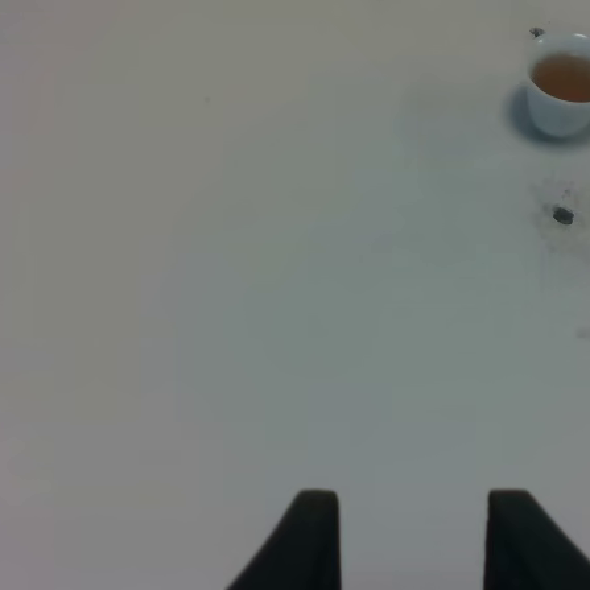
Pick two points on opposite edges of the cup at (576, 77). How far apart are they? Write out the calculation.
Actual size ≈ 5.4 cm
Endpoints: (576, 34), (576, 132)
Size in pixels = 132 - 34 = 98 px
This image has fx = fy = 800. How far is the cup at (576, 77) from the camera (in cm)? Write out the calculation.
Depth = focal length * actual size / size in pixels = 800 * 5.4 / 98 = 44.1 cm
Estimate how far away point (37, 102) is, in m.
0.455
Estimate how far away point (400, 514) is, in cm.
35.2
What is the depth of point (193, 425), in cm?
36.5
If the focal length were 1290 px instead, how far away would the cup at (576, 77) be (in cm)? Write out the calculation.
Depth = focal length * actual size / size in pixels = 1290 * 5.4 / 98 = 71.1 cm
